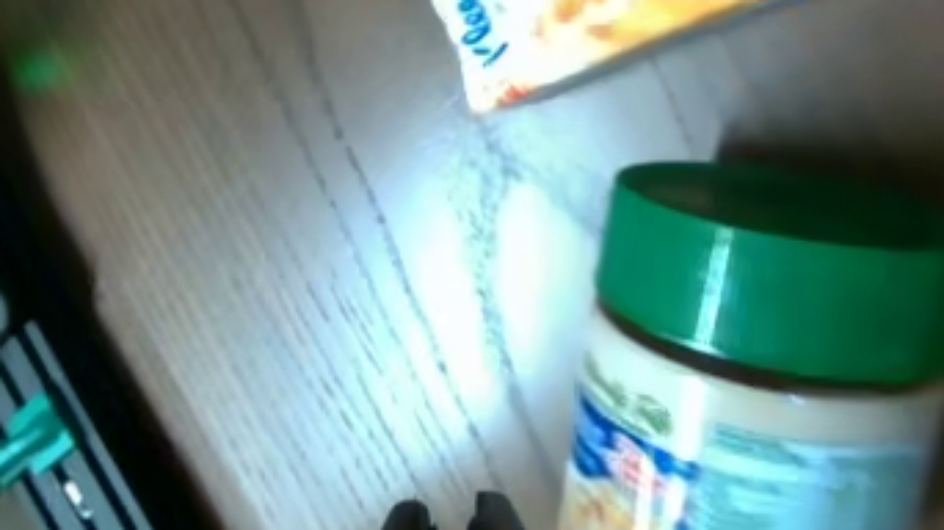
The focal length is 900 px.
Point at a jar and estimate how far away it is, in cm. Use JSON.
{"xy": [763, 443], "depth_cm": 14.7}
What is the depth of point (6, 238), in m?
0.319
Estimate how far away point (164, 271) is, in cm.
29.9
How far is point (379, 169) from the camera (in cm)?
25.0
